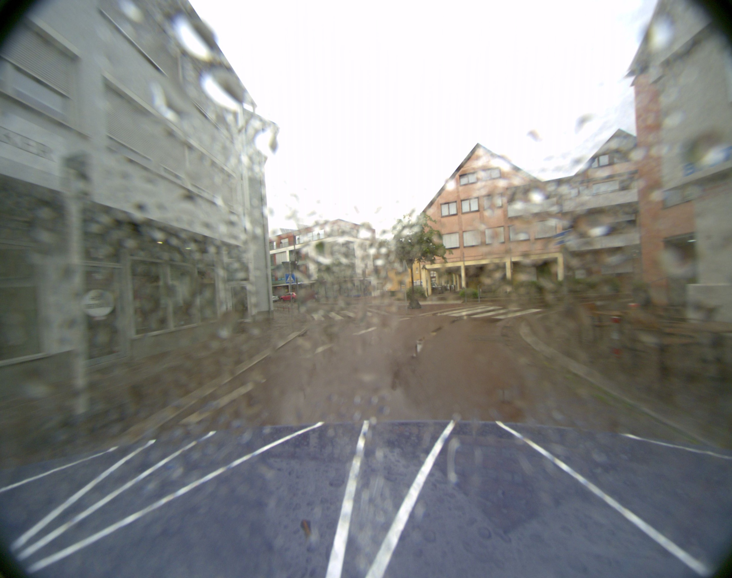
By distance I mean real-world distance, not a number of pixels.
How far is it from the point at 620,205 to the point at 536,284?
1010 centimetres

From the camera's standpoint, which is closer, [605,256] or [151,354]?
[151,354]

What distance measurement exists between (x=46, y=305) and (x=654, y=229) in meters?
19.9

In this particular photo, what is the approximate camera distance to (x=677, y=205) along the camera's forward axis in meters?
10.2

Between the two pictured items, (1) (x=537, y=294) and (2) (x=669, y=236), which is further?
(1) (x=537, y=294)

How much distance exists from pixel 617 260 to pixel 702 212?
890 inches

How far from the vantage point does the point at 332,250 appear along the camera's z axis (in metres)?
41.1

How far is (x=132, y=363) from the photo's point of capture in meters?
6.27

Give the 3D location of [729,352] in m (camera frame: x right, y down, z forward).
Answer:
(7.56, 1.27, 5.37)

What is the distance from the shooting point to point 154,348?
6.91 meters

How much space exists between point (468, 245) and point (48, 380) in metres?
26.7

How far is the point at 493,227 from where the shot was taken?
2436cm

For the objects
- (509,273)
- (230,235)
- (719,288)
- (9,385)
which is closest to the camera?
(9,385)

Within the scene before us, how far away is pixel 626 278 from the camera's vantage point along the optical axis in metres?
22.6

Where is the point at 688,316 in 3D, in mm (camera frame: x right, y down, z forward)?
(7563, 584, 6061)

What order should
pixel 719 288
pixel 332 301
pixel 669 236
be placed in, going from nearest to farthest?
1. pixel 719 288
2. pixel 669 236
3. pixel 332 301

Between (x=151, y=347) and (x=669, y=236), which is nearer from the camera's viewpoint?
(x=151, y=347)

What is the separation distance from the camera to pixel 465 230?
2540cm

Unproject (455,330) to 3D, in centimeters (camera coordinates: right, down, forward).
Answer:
(309, 134, 897)

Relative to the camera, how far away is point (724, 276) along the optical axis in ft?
17.8

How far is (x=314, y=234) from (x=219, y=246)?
1585 inches

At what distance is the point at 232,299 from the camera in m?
13.7

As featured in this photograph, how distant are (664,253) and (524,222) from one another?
1329 centimetres
